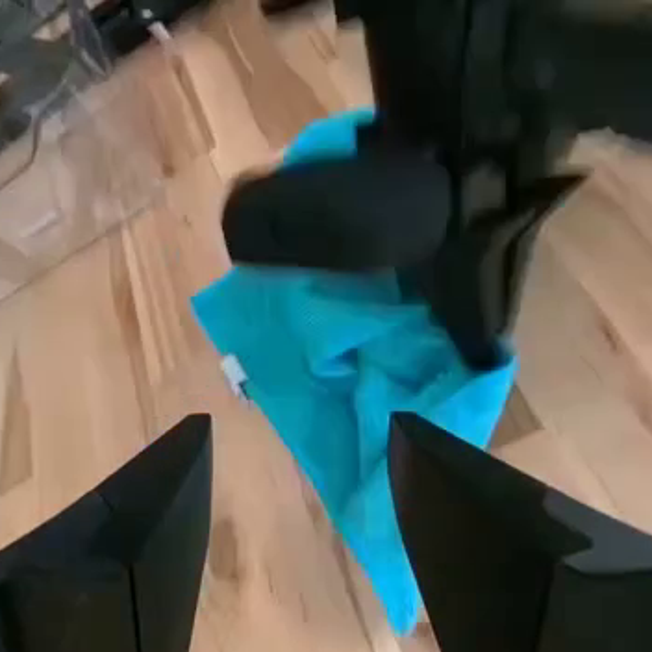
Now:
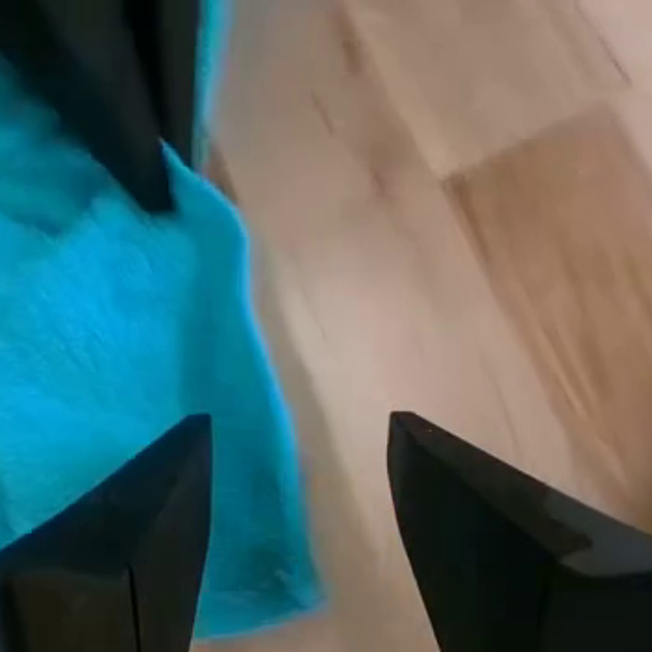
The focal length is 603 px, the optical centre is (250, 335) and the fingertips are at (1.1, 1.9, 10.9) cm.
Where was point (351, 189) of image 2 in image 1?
[625, 424]
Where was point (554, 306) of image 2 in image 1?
out of view
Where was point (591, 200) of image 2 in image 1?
out of view
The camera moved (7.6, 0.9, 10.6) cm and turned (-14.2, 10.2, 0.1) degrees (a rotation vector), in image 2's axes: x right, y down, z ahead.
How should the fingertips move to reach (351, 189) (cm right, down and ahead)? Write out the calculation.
Match in image 1: (625, 424)
Lens distortion: small
Without the rotation = (625, 424) rotated by (14.2, -10.2, -0.1) degrees = (488, 272)
Parallax in x = 488 - 351 = 137 px
Pixels from centre = 488 - 250 = 238 px
Depth = (focal length · move right - pixels from centre · move ahead) / parallax = (603 · 7.6 - 238 · 10.6) / 137 = (4582.8 - 2522.8) / 137 = 2060 / 137 = 15.0 cm
Right of the camera = (x - centre x) · depth / focal length = (351 - 250) · 15.0 / 603 = 2.5 cm
Down from the camera = (y - centre y) · depth / focal length = (189 - 335) · 15.0 / 603 = -3.6 cm
From the fingertips = (right, down, depth) - fingertips = (2.5, -3.6, 15.0) - (1.1, 1.9, 10.9) = (1.4, -5.5, 4.1) cm
Is that point where the fingertips would close? no
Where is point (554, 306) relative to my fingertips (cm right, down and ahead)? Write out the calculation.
Match in image 1: out of view, so can't triangulate
Depth ≈ 12.4 cm
Right of the camera = (x - centre x) · depth / focal length = (554 - 250) · 12.4 / 603 = 6.3 cm
Down from the camera = (y - centre y) · depth / focal length = (306 - 335) · 12.4 / 603 = -0.6 cm
From the fingertips = (right, down, depth) - fingertips = (6.3, -0.6, 12.4) - (1.1, 1.9, 10.9) = (5.2, -2.5, 1.5) cm
Is that point where the fingertips would close? no
